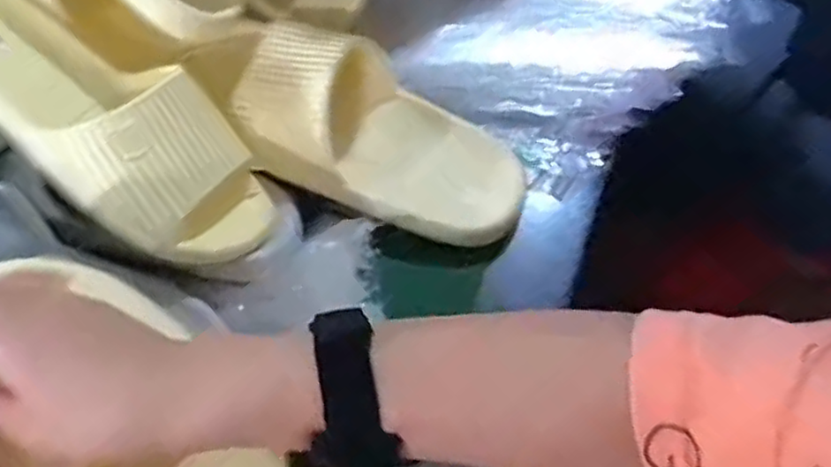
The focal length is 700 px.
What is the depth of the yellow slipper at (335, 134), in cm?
48.5
